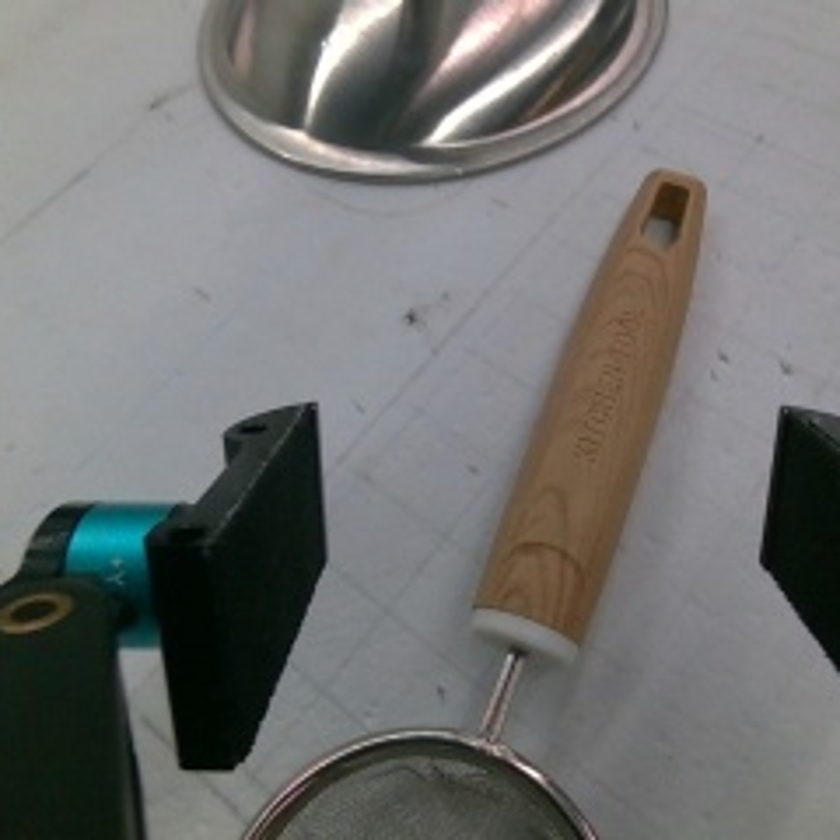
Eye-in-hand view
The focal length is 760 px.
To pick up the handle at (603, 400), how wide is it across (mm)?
About 23 mm.

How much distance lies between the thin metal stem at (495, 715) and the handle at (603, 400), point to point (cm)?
That's roughly 6.5 cm.

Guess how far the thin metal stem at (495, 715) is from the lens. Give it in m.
Estimated at 0.143 m.

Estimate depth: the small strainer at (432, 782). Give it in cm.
It's about 14.1 cm away.

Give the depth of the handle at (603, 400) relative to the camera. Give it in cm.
Roughly 15.5 cm.

